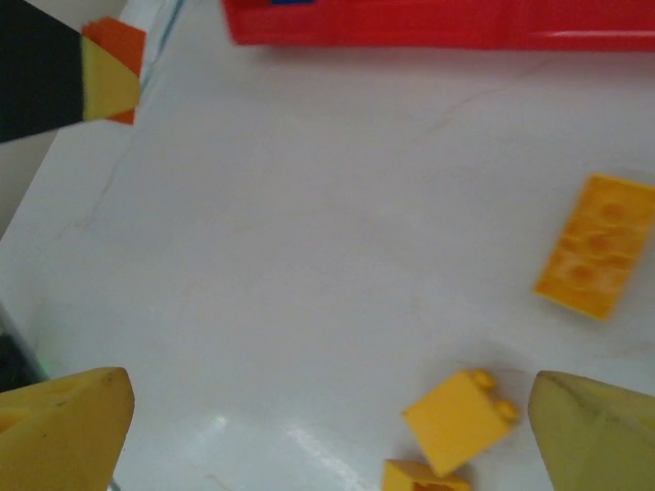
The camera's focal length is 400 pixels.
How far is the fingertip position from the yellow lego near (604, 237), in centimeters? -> approximately 15.6cm
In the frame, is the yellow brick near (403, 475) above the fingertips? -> no
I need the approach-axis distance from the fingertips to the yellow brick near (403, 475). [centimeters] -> approximately 5.1cm
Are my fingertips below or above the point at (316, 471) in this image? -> above
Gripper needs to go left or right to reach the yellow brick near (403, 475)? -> right
